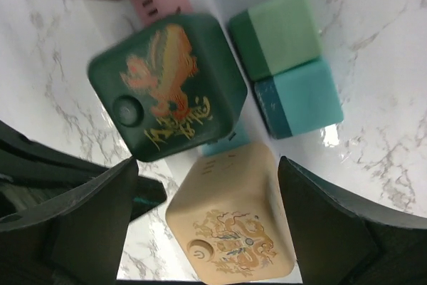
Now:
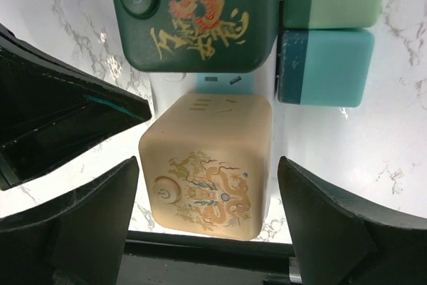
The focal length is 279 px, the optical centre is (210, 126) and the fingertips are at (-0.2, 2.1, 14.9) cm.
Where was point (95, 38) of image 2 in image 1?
[81, 116]
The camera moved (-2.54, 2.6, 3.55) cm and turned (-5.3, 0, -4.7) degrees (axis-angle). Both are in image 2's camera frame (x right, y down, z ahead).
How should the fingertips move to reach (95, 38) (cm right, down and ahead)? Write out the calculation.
Same point in image 1: (81, 116)
Lens distortion: small
Corrected for the turn = (81, 116) rotated by (5.3, 0, 4.7) degrees = (82, 79)
Disparity in y = 79 - 38 = 41 px
Pixels from centre = 79 - 126 = -47 px
Depth = (focal length * move down - pixels from centre * move ahead) / disparity = (279 * 2.6 - (-47) * 3.55) / 41 = (725.4 - (-166.85)) / 41 = 892.25 / 41 = 21.8 cm
Right of the camera = (x - centre x) * depth / focal length = (95 - 210) * 21.8 / 279 = -9.0 cm
Down from the camera = (y - centre y) * depth / focal length = (38 - 126) * 21.8 / 279 = -6.9 cm
From the fingertips = (right, down, depth) - fingertips = (-9.0, -6.9, 21.8) - (-0.2, 2.1, 14.9) = (-8.8, -9.0, 6.9) cm
Between the fingers? no
